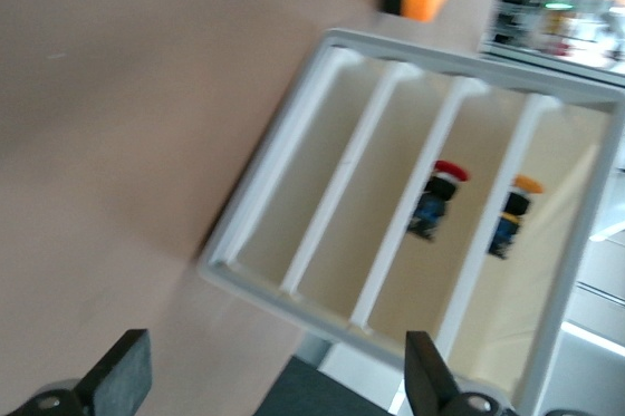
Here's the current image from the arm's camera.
### Quick one: gripper-relative move to the red-capped button seen at (440,200), all three components in centimetres?
right: 13.9 centimetres, up: 3.3 centimetres, forward: 25.2 centimetres

